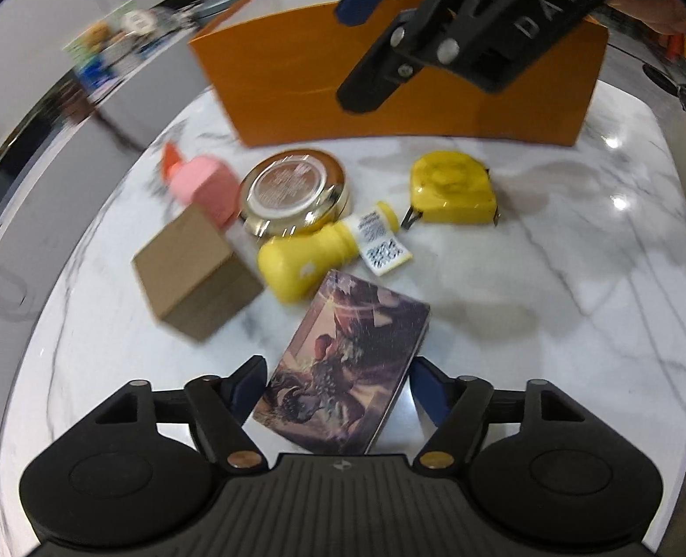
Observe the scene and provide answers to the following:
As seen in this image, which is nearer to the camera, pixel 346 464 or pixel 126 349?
pixel 346 464

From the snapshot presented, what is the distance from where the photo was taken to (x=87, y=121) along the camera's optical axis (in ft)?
2.591

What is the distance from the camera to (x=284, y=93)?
0.700 ft

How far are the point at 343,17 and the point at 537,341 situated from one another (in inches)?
7.80

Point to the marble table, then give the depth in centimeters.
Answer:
(537, 300), 15.4 centimeters

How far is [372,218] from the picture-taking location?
171mm

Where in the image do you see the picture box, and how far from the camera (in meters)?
(344, 366), 0.131 meters

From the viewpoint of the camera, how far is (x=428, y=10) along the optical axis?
0.063 m

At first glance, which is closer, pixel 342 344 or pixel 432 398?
pixel 432 398

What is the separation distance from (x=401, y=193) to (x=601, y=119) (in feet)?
0.743

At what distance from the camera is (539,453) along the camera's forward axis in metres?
0.053

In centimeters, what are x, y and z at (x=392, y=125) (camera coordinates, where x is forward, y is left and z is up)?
(22.8, -3.8, 11.6)

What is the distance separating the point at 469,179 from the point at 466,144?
0.201ft

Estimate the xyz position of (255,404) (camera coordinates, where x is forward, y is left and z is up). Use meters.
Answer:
(0.121, 0.035, -0.050)

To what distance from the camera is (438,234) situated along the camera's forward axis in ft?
0.606

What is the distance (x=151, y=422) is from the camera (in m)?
0.066

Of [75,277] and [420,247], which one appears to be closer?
[420,247]

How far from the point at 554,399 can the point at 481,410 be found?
2.3 cm

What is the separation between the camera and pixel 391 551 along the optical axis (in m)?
0.038
